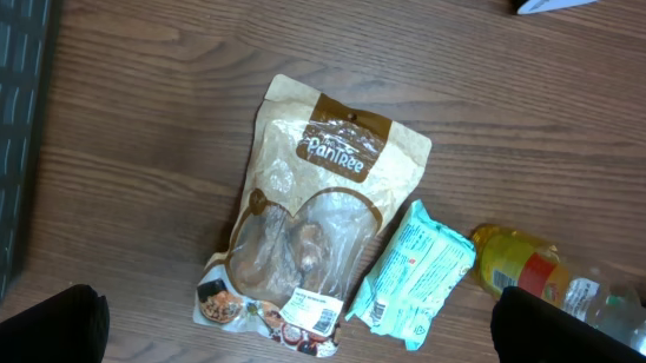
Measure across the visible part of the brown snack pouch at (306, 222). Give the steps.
True size ≈ 21.2 cm
Endpoints: (261, 334), (353, 110)
Size in pixels = √((353 - 261)² + (334 - 110)²) = 242 px
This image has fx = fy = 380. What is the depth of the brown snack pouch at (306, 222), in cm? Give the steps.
Distance from the camera = focal length · true size / size in pixels = 380 · 21.2 / 242 = 33.3 cm
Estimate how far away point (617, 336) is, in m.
0.221
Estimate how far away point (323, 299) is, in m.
0.327
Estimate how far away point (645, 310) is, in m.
0.221
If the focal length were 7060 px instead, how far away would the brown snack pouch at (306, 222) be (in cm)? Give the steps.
Distance from the camera = focal length · true size / size in pixels = 7060 · 21.2 / 242 = 618.5 cm
